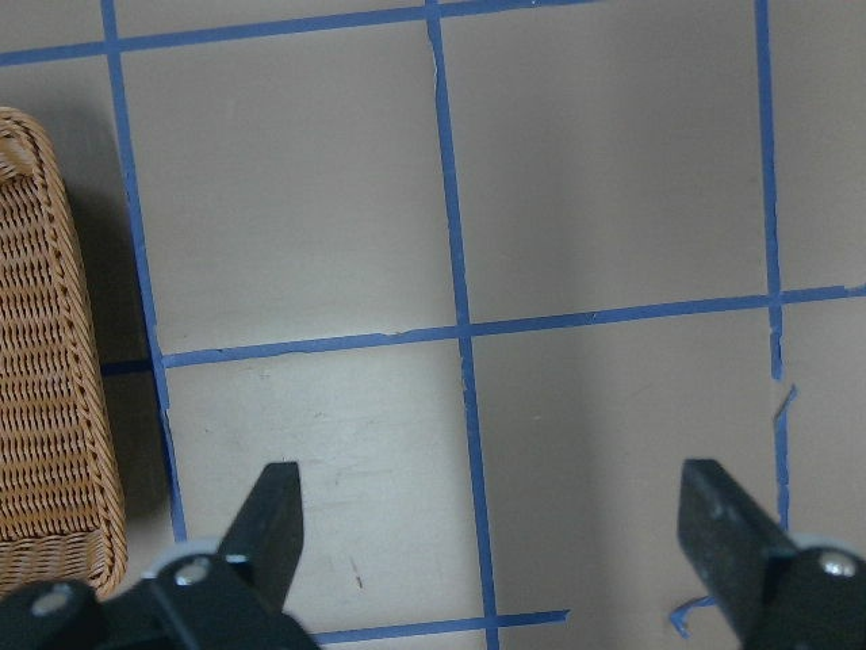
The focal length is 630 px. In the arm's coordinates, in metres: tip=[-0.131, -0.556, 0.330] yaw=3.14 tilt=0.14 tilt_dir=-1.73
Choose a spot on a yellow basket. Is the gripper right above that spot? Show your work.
Yellow basket: pixel (61, 497)
Where the gripper would land: (460, 344)
Error right in the picture ≈ -0.301 m
Error up in the picture ≈ -0.109 m
Picture right, in the arm's axes = (cos(yaw), sin(yaw)) = (cos(3.14), sin(3.14)) = (-1.000, 0.002)
Picture up, in the arm's axes = (-sin(yaw), cos(yaw)) = (-0.002, -1.000)
Move = error right × picture right + error up × picture up = -0.301 × (-1.000, 0.002) + (-0.109) × (-0.002, -1.000) = (0.301, 0.108) m
Goal = tip + move = (-0.131, -0.556) + (0.301, 0.108) = (0.170, -0.448) m
Distance to move = √(0.301² + 0.108²) = 0.320 m
Lined up (within 0.02 m)? 0.320 ≥ 0.02, so no
